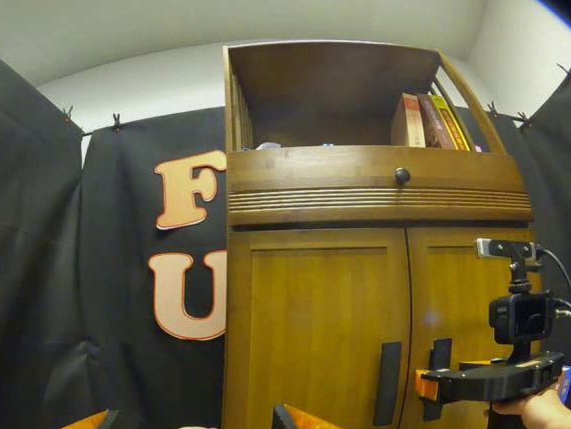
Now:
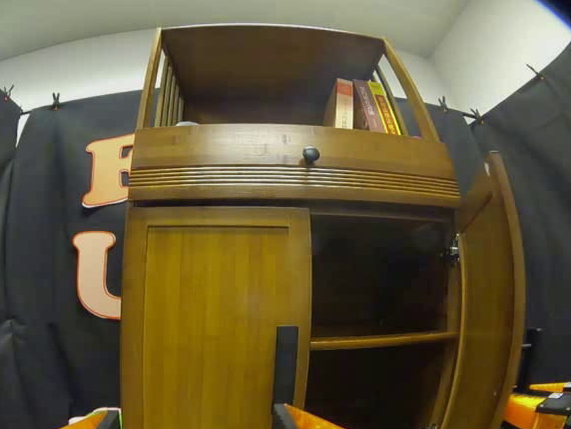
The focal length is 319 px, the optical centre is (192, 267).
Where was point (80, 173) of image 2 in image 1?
[151, 195]
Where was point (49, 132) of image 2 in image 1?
[114, 153]
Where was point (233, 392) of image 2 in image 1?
[334, 409]
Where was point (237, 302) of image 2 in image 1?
[341, 322]
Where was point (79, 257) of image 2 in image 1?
[155, 279]
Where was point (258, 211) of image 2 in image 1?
[357, 232]
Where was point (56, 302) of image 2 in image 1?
[131, 324]
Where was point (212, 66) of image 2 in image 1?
[278, 84]
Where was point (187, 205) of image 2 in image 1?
[288, 228]
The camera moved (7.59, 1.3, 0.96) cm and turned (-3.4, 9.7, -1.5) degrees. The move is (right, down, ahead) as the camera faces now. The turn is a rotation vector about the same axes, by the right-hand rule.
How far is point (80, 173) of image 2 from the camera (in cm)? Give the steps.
Same point in image 1: (151, 195)
Lens distortion: too large to triangulate
Estimated depth ≈ 103.9 cm
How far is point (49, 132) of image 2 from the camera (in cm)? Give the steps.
Same point in image 1: (114, 153)
Lens distortion: too large to triangulate
Estimated depth ≈ 105.3 cm
